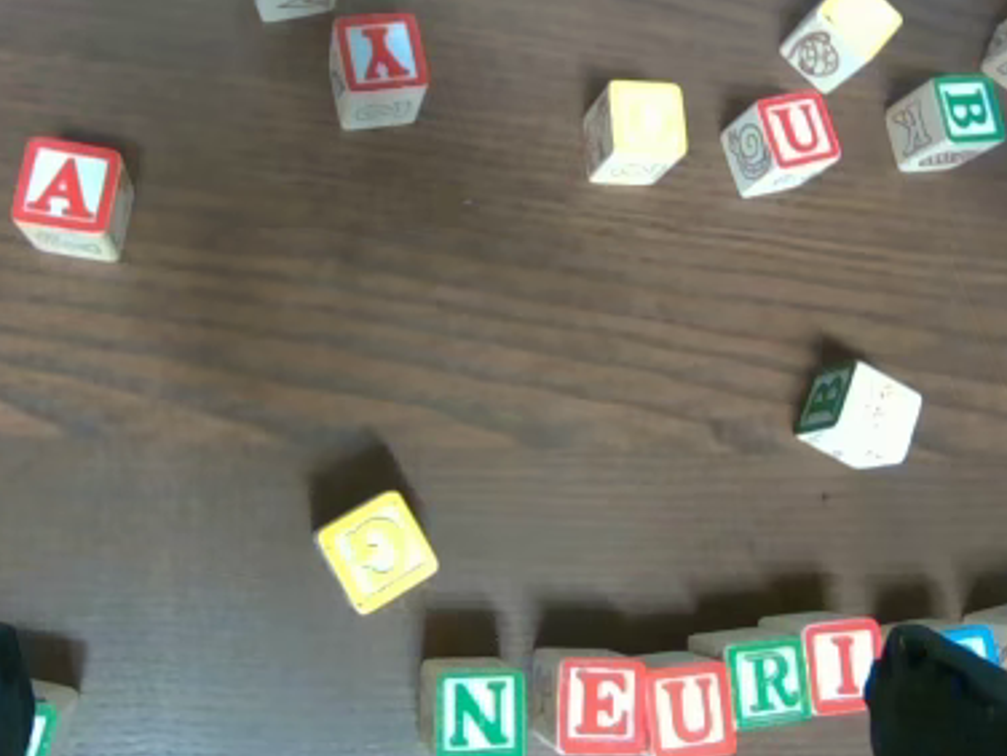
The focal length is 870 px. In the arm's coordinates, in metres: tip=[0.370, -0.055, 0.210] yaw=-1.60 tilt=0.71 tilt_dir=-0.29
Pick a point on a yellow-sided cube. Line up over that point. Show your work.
Yellow-sided cube: pixel (373, 545)
Going straight down, the gripper lands at: (304, 599)
Gap right in the picture ≈ 0.019 m
Gap up in the picture ≈ 0.019 m
Picture right, in the arm's axes = (cos(yaw), sin(yaw)) = (cos(-1.60), sin(-1.60)) = (-0.029, -1.000)
Picture up, in the arm's axes = (-sin(yaw), cos(yaw)) = (1.000, -0.029)
Move = gap right * picture right + gap up * picture up = 0.019 * (-0.029, -1.000) + 0.019 * (1.000, -0.029) = (0.018, -0.020) m
Target = tip + move = (0.370, -0.055) + (0.018, -0.020) = (0.388, -0.075) m
Length of the move = sqrt(0.018^2 + (-0.020)^2) = 0.027 m
Lined up before moving (within 0.02 m)? 0.027 >= 0.02, so no
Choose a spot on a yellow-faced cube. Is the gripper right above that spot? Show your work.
Yellow-faced cube: pixel (850, 28)
Going straight down, the gripper lands at: (304, 599)
Gap right in the picture ≈ 0.209 m
Gap up in the picture ≈ 0.228 m
Picture right, in the arm's axes = (cos(yaw), sin(yaw)) = (cos(-1.60), sin(-1.60)) = (-0.029, -1.000)
Picture up, in the arm's axes = (-sin(yaw), cos(yaw)) = (1.000, -0.029)
Move = gap right * picture right + gap up * picture up = 0.209 * (-0.029, -1.000) + 0.228 * (1.000, -0.029) = (0.222, -0.216) m
Target = tip + move = (0.370, -0.055) + (0.222, -0.216) = (0.592, -0.271) m
Length of the move = sqrt(0.222^2 + (-0.216)^2) = 0.310 m
Lined up (within 0.02 m)? 0.310 >= 0.02, so no
